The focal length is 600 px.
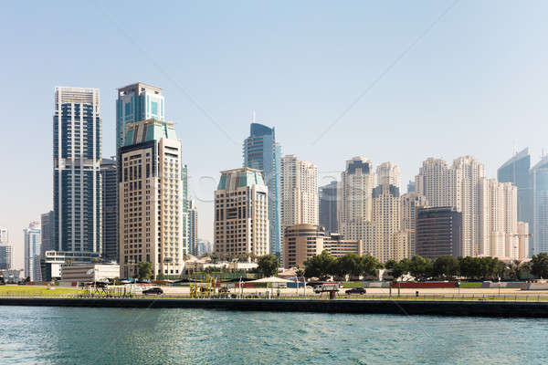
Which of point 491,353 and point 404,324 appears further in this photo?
point 404,324

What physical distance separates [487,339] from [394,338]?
973 cm

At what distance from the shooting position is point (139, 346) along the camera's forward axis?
2542 inches

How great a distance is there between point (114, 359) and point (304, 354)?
18.2m

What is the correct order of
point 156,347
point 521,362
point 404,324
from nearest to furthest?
point 521,362 < point 156,347 < point 404,324

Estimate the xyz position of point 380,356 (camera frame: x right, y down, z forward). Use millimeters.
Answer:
(9984, 16327, 56469)

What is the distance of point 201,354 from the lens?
59781 mm

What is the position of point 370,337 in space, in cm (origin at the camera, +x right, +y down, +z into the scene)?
(1082, 1738, 6756)

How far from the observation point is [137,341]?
222 feet

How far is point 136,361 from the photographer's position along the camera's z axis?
56062 millimetres

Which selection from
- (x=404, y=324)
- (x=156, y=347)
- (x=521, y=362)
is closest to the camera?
(x=521, y=362)

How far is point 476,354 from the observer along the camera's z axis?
56656mm

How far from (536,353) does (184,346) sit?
3515 centimetres

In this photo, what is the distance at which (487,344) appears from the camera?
61.4m

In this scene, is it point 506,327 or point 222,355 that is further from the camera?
point 506,327

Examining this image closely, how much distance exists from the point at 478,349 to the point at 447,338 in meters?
6.59

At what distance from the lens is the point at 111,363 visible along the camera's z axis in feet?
182

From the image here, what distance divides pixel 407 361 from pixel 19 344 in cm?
4314

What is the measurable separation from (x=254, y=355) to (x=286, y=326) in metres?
20.4

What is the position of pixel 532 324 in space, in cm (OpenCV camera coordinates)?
(3238, 1776, 7525)

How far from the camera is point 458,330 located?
70875mm

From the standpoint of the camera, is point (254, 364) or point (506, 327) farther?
point (506, 327)

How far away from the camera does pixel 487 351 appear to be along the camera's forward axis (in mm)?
57812
